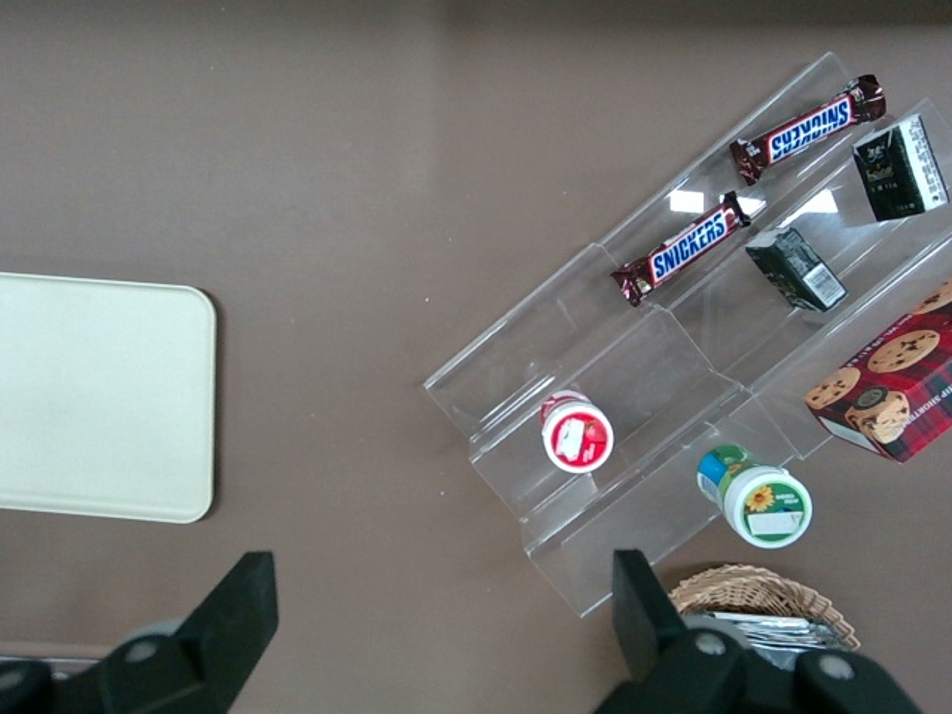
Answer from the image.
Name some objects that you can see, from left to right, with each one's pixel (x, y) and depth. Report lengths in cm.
1. white jar with red lid: [577, 436]; 40.8 cm
2. chocolate bar: [710, 229]; 51.0 cm
3. clear plastic organizer: [716, 356]; 59.8 cm
4. wicker basket: [728, 588]; 59.7 cm
5. white jar with green label: [765, 505]; 37.3 cm
6. small black box: [796, 269]; 48.5 cm

